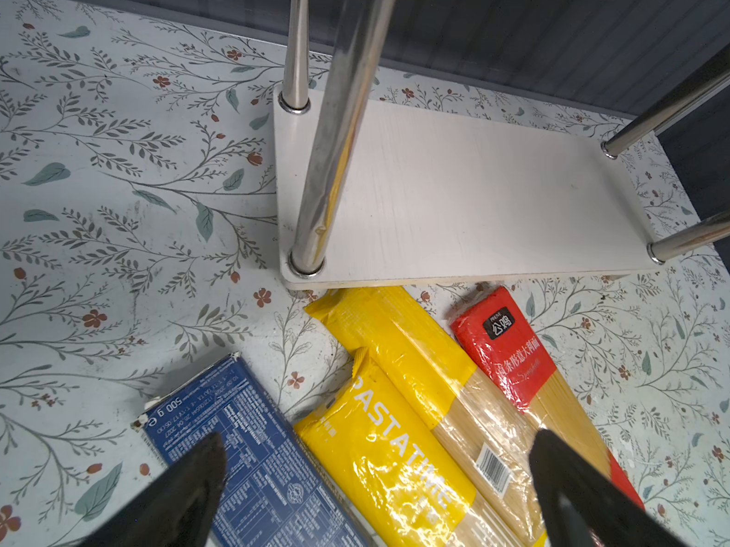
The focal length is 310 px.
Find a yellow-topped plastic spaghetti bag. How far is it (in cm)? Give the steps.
Position in the image: (366, 436)
Edges: (360, 510), (441, 446)
Span in pixels = sqrt((441 - 360)^2 + (510 - 446)^2) = 103 px
Actual span ≈ 8.3 cm
Distance = focal length * actual span / span in pixels = 310 * 8.3 / 103 = 25.0 cm
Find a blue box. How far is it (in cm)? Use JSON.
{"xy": [277, 509], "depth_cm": 22.0}
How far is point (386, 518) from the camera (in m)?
0.250
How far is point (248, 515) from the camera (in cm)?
21.3
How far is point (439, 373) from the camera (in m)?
0.297
